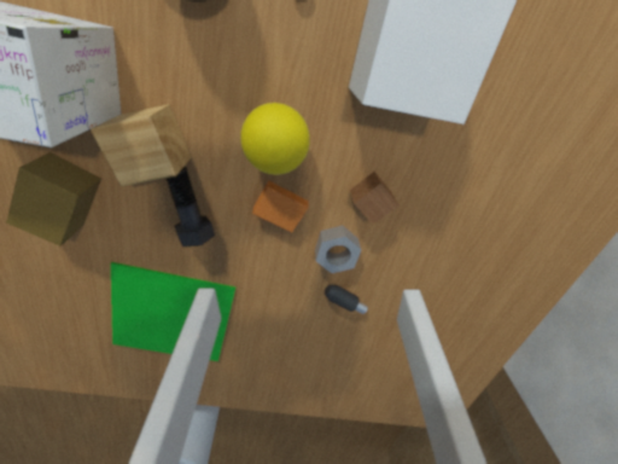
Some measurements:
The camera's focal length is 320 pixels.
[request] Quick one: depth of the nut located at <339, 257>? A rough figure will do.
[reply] 11 inches
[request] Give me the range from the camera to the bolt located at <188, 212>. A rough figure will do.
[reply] 9 inches
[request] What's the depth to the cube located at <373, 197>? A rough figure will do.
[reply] 9 inches
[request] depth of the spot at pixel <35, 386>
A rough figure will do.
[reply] 14 inches
